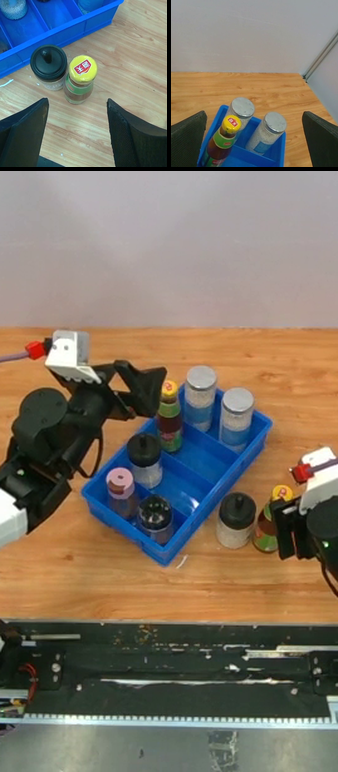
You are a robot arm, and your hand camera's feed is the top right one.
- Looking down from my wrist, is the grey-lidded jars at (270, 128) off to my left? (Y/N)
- N
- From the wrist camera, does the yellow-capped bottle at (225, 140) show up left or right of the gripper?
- left
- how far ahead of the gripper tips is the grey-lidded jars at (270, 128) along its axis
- 92 mm
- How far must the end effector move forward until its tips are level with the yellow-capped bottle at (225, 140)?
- 43 mm
